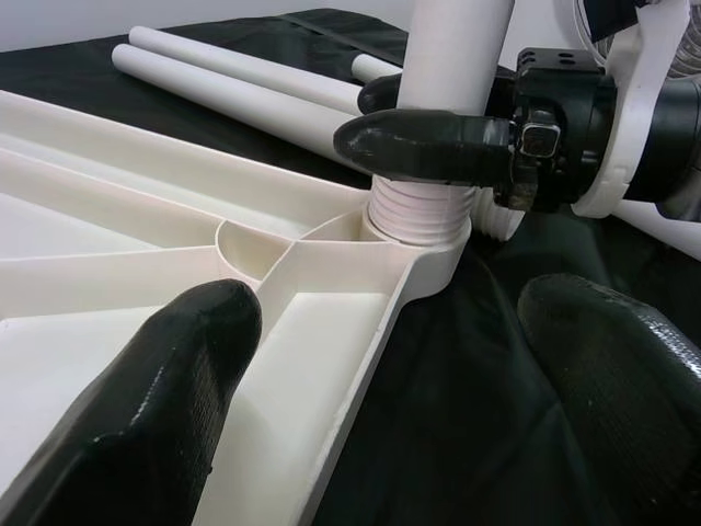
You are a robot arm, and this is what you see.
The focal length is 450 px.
How far is the point at (474, 59) from where the picture was taken?
16.1 cm
Does the point at (320, 157) appear deeper in the image than the point at (59, 231)? (yes/no)
yes
Determine the distance from the point at (44, 338) to the point at (474, 59).
19.0 cm
Camera distance of the point at (439, 367)?
19.3 cm
please estimate depth for the point at (290, 248)
18.3 cm
